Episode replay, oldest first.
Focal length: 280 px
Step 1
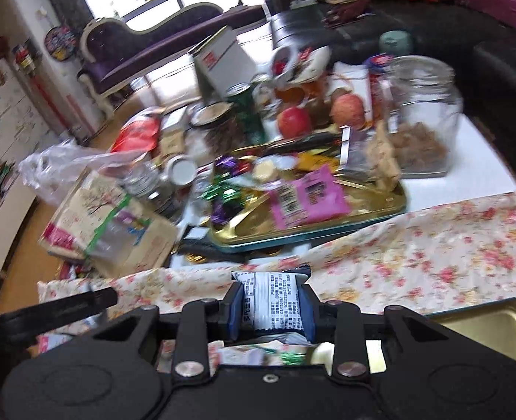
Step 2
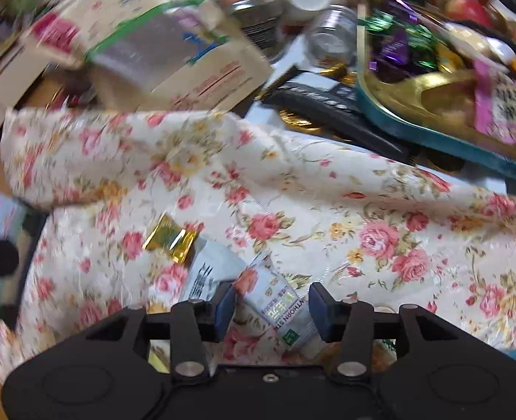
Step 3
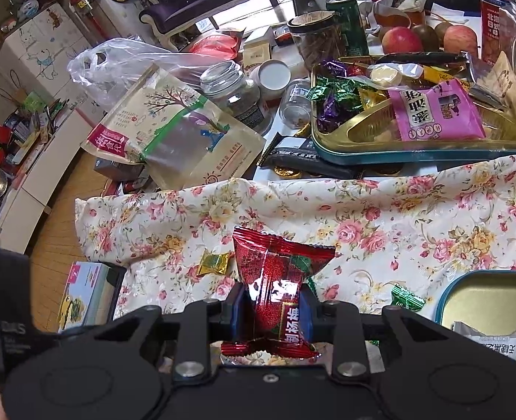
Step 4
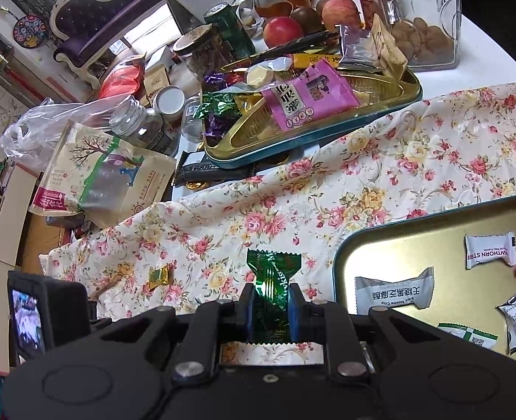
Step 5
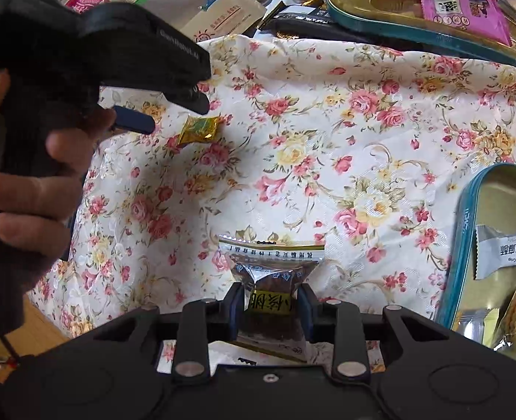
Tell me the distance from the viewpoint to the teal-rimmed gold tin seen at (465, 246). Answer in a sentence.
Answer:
The camera is separated from the teal-rimmed gold tin seen at (465, 246) by 14.6 cm.
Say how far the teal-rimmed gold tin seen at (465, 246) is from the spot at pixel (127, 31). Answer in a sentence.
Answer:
Measured in 3D, the distance from the teal-rimmed gold tin seen at (465, 246) to the spot at pixel (127, 31) is 22.2 cm.
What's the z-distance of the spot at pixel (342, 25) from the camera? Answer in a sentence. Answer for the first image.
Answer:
The spot at pixel (342, 25) lies at roughly 89.0 cm from the camera.
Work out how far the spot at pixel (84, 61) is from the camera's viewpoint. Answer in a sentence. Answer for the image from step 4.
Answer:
From the look of it, the spot at pixel (84, 61) is 169.0 cm from the camera.
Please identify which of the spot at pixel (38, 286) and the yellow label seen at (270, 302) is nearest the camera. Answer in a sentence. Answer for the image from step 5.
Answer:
Depth-wise, of the spot at pixel (38, 286) and the yellow label seen at (270, 302), the nearer is the yellow label seen at (270, 302).
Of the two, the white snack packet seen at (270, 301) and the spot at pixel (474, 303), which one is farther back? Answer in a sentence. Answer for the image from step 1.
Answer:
Between the white snack packet seen at (270, 301) and the spot at pixel (474, 303), the greater distance from the camera belongs to the spot at pixel (474, 303).
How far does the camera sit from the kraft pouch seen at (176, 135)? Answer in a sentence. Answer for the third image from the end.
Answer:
The distance from the camera to the kraft pouch seen at (176, 135) is 34.9 cm.
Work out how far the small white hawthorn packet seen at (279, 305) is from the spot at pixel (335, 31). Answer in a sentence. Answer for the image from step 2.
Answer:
The segment joining the small white hawthorn packet seen at (279, 305) and the spot at pixel (335, 31) has a length of 25.1 cm.
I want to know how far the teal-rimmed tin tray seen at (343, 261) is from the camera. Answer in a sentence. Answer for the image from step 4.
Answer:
The estimated depth of the teal-rimmed tin tray seen at (343, 261) from the camera is 26.8 cm.
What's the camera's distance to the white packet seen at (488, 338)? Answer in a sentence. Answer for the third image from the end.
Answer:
Relative to the camera, the white packet seen at (488, 338) sits at a depth of 14.6 cm.
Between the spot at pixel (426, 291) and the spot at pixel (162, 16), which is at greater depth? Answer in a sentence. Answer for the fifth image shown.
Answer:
Ranking the spot at pixel (426, 291) and the spot at pixel (162, 16) by depth, the farther comes out as the spot at pixel (162, 16).
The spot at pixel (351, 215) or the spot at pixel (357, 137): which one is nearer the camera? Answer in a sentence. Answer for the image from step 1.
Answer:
Of the spot at pixel (357, 137) and the spot at pixel (351, 215), the one nearer the lens is the spot at pixel (351, 215).
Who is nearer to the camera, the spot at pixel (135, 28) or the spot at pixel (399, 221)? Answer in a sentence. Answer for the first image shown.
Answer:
Weighing the spot at pixel (135, 28) against the spot at pixel (399, 221) for camera distance, the nearer is the spot at pixel (399, 221).
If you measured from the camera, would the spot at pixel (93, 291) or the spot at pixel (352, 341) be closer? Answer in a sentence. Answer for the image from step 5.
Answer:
Of the spot at pixel (93, 291) and the spot at pixel (352, 341), the shallower in depth is the spot at pixel (352, 341).
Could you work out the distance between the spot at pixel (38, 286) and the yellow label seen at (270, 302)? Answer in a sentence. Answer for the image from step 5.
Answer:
The Euclidean distance from the spot at pixel (38, 286) to the yellow label seen at (270, 302) measures 36.8 cm.
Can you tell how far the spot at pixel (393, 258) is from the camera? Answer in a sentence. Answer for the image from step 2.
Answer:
The spot at pixel (393, 258) sits 17.0 cm from the camera.
